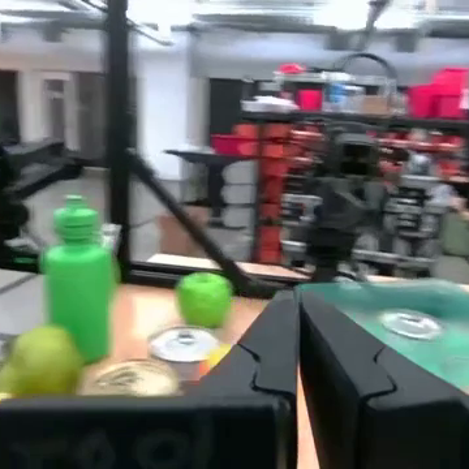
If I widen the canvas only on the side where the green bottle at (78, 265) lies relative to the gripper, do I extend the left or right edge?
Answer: Left.
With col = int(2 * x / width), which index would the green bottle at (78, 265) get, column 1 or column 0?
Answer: Column 0.
